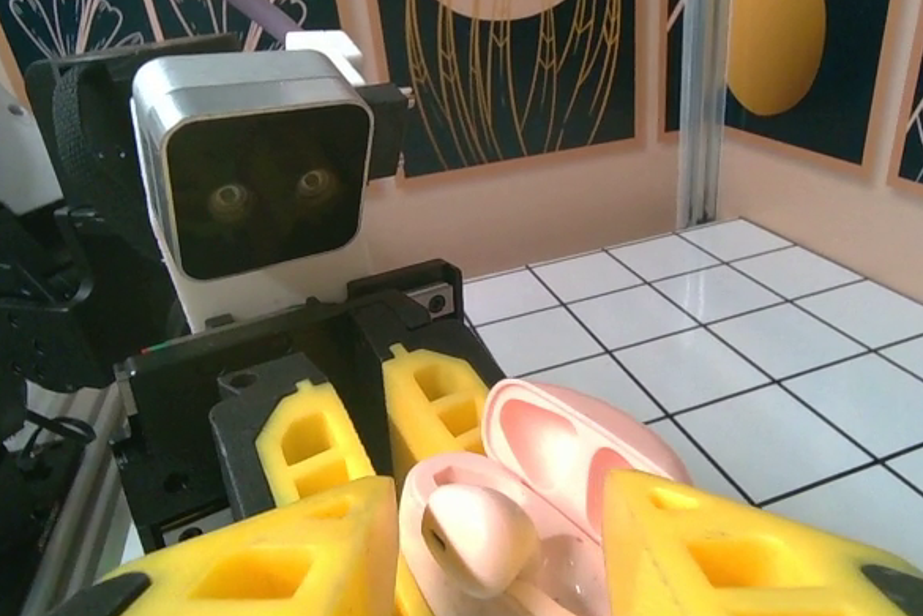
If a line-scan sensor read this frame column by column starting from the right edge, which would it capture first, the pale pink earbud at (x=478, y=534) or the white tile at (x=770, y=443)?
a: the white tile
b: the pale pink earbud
a

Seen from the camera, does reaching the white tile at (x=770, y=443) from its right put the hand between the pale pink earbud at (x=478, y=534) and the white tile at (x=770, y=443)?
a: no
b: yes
a

